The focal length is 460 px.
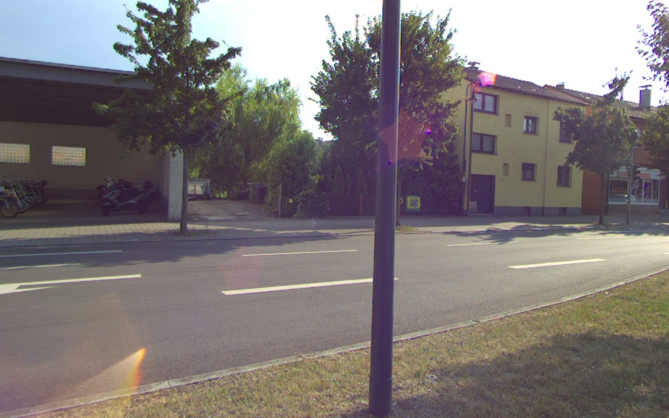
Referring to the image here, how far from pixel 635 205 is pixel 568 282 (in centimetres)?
3274

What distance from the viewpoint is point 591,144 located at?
23.4 meters

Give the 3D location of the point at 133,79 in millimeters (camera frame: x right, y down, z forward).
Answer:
(-7221, -4501, 16746)

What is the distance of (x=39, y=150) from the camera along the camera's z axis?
31910 millimetres

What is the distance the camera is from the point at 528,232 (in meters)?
16.3

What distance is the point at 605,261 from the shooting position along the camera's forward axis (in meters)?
9.82

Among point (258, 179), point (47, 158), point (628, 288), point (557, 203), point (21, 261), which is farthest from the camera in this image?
point (47, 158)

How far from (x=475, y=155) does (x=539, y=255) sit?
15.8 m

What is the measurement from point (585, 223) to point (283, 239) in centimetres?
1671

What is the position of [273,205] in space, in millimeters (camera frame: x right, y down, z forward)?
(-3085, -202, 23554)

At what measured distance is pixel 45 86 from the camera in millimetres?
18776

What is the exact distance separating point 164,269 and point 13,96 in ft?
61.9

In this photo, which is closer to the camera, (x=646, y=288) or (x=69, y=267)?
(x=646, y=288)

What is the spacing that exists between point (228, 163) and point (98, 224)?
14515mm

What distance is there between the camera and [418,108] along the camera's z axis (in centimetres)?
1973

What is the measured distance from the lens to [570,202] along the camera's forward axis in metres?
30.1

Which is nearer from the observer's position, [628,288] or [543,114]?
[628,288]

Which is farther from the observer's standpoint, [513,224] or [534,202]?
[534,202]

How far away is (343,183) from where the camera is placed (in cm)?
2236

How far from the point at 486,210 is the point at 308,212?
11367 millimetres

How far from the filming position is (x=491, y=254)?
35.3ft

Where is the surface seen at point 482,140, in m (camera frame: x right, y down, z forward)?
(8.73, -3.88, 26.89)

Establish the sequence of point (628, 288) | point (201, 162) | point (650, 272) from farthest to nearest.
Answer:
point (201, 162), point (650, 272), point (628, 288)
